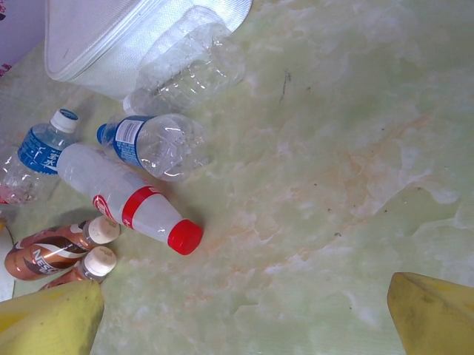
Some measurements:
**Question:** Suppose a radar at the camera lens pinged once. Would the echo off the blue-capped bottle at x=30, y=180 arrive after the echo off the red cap at x=185, y=237?
**Answer:** Yes.

**Question:** Looking from the camera, should the label 'the red cap at x=185, y=237 is on the left of the blue-capped bottle at x=30, y=180' be rejected?
**Answer:** Yes.

**Question:** Sorting by position in the frame with the lowest in the image listed first, which of the red cap at x=185, y=237 or the blue-capped bottle at x=30, y=180 comes first?
**Answer:** The red cap.

**Question:** If a tool sits on the left side of the red cap at x=185, y=237 in the camera's view and pushes it sideways, will the red cap at x=185, y=237 move away from the gripper?
**Answer:** No.

